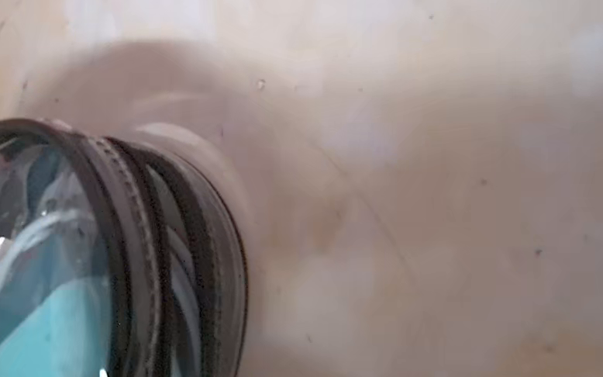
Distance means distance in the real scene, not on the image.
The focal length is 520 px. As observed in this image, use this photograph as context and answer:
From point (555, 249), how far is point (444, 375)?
3.3 centimetres

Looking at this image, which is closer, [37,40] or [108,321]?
[108,321]

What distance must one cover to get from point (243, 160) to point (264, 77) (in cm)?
2.0

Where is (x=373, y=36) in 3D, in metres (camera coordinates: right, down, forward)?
(0.015, -0.033, 0.126)

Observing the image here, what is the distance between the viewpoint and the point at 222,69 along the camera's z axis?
13.2cm

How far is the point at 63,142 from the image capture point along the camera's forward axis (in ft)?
0.326

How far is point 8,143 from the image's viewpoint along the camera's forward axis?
4.17 inches

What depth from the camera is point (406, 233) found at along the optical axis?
0.125m

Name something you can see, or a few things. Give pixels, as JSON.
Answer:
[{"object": "white cable", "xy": [21, 243]}]

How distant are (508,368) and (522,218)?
0.029m

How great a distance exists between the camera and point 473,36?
0.403 feet

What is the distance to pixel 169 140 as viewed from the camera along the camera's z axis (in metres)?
0.135

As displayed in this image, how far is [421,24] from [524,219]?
44mm

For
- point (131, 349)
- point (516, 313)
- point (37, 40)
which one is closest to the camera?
point (131, 349)

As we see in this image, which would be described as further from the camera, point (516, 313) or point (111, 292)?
point (516, 313)

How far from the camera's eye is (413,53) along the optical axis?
0.410ft

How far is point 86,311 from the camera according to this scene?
9.7 centimetres

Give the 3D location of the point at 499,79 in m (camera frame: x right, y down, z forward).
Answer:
(0.039, -0.021, 0.122)
